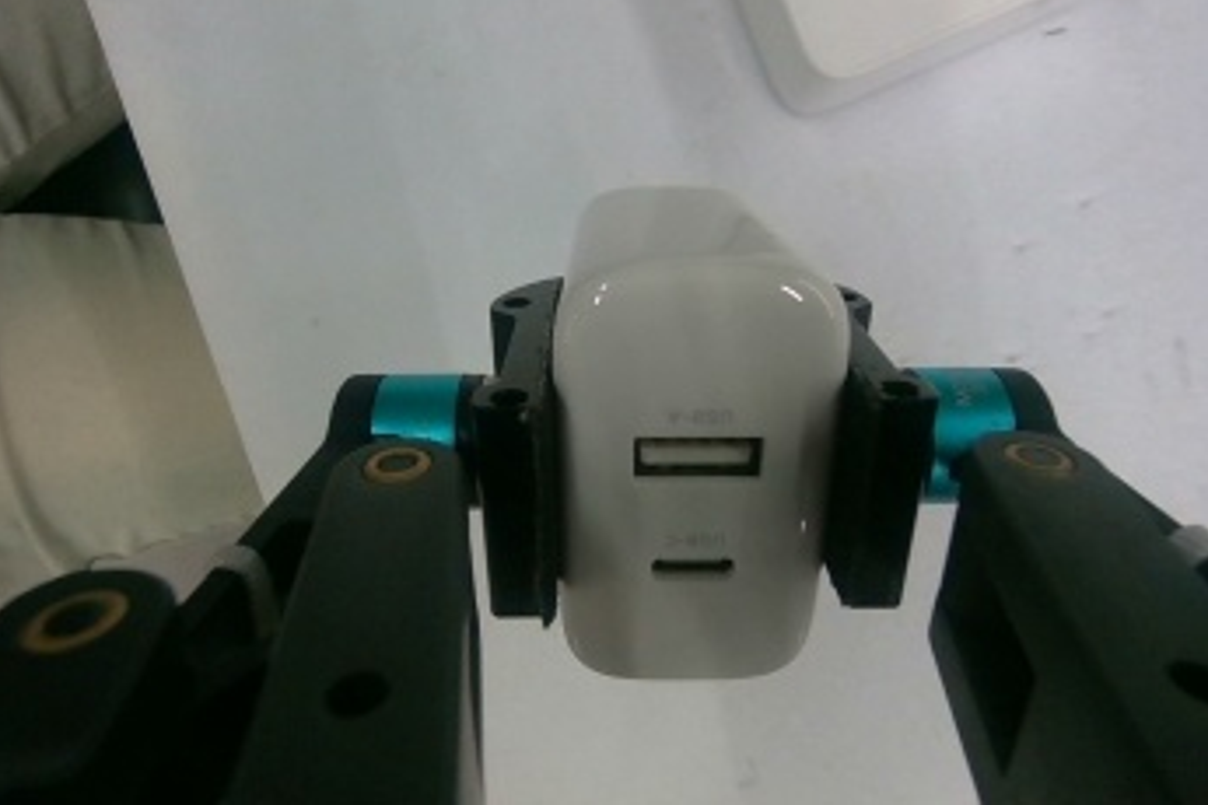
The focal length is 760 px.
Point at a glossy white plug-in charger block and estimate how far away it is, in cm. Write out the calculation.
Pixel: (702, 327)
Endpoints: (561, 434), (831, 434)
Size in pixels = 831 - 561 = 270 px
Physical size ≈ 3.2 cm
Distance = focal length × physical size / size in pixels = 760 × 3.2 / 270 = 9.0 cm
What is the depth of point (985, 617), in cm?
7.3
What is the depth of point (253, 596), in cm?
6.9
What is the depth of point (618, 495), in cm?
9.2
